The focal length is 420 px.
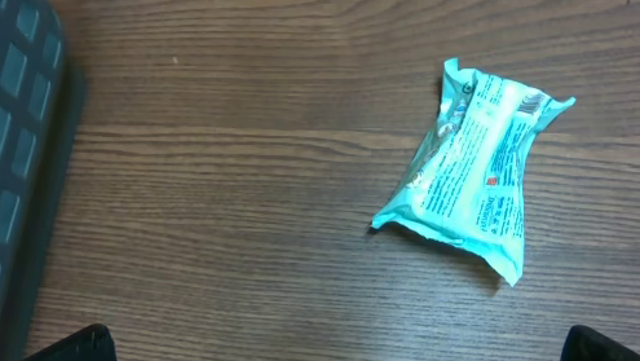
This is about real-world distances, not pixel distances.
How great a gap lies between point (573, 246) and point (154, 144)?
10.48 inches

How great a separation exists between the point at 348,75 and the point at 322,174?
7.5cm

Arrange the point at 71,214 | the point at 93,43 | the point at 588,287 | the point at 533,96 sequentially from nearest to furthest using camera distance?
the point at 588,287, the point at 533,96, the point at 71,214, the point at 93,43

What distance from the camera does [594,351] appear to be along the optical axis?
0.08 metres

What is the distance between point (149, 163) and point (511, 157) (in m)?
0.22

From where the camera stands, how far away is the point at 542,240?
0.767 ft

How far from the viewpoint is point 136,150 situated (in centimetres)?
28.3

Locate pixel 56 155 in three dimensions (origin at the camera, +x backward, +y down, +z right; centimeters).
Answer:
(-27.2, -1.6, -16.9)

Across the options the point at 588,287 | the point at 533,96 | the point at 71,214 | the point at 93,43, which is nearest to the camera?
the point at 588,287

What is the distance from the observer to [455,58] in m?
0.27

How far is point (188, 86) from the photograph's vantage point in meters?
0.30

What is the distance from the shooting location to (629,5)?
11.58 inches

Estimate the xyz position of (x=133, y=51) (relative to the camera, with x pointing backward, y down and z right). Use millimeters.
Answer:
(-318, -95, -138)

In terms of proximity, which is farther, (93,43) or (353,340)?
(93,43)

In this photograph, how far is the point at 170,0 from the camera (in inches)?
13.18

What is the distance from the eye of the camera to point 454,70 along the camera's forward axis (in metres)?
0.26

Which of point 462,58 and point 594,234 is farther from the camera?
point 462,58

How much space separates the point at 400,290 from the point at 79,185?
8.44 inches

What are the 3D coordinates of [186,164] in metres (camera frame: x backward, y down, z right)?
(-0.275, -0.010, -0.086)

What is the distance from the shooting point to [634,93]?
0.27 metres

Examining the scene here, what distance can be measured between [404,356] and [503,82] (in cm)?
16.6

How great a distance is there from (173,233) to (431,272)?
15.5 centimetres

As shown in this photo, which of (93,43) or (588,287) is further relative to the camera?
(93,43)
